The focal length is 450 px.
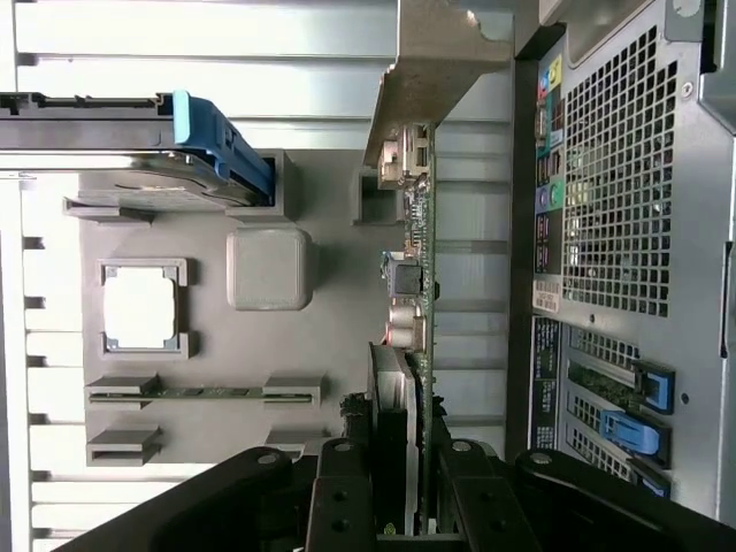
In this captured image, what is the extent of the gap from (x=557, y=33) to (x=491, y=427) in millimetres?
245

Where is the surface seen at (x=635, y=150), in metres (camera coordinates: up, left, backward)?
(0.054, -0.110, -0.183)

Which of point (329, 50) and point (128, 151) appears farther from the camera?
point (329, 50)

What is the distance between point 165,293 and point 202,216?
0.055 m

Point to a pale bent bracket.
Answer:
[443,58]

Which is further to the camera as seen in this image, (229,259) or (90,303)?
(90,303)

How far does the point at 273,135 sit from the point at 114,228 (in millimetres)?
120

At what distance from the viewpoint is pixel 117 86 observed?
0.974 ft

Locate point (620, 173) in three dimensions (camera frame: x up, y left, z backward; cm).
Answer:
(4.7, -11.1, -19.6)

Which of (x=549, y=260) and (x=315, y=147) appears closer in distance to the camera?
(x=549, y=260)

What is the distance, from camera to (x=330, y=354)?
0.301 meters

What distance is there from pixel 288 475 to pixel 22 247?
30.3 cm

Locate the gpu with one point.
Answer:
(422,263)

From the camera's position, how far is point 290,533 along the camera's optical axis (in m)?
0.098

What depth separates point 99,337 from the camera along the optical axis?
11.17 inches

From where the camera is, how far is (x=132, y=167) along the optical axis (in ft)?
0.502

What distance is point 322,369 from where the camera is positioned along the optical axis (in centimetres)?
30.2

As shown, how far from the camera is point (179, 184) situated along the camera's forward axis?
182 mm

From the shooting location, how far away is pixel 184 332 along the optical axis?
29.2cm
